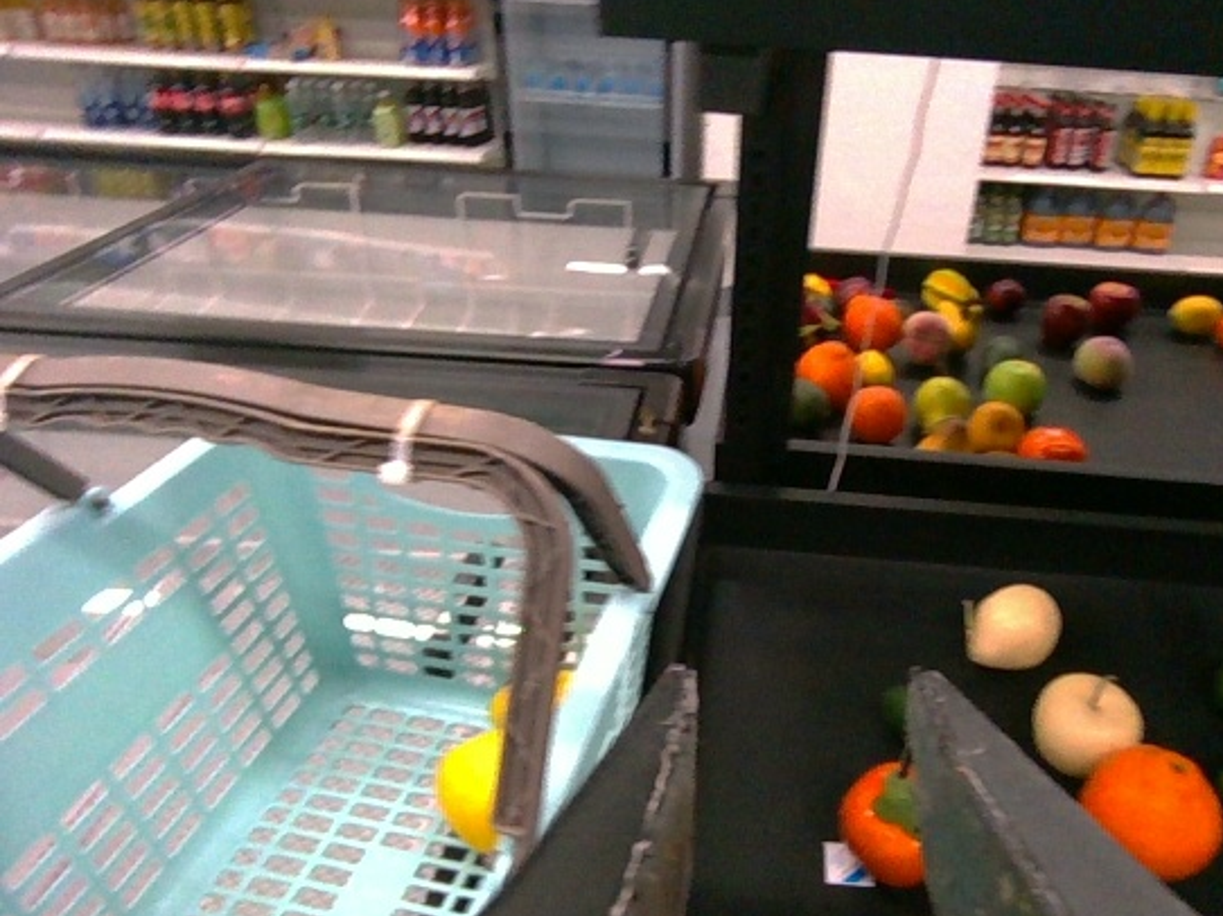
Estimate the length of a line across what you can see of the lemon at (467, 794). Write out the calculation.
Actual span: about 5.3 cm
Edges: (465, 841), (470, 738)
Apparent span = sqrt((470 - 465)^2 + (841 - 738)^2) = 103 px
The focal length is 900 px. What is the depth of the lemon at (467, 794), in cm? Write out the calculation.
Distance from the camera = focal length * actual span / apparent span = 900 * 5.3 / 103 = 46.3 cm
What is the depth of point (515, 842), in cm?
26.3
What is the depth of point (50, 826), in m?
0.39
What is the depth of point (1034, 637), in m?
0.82
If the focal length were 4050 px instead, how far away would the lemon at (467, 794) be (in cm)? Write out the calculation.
Distance from the camera = focal length * actual span / apparent span = 4050 * 5.3 / 103 = 208.4 cm
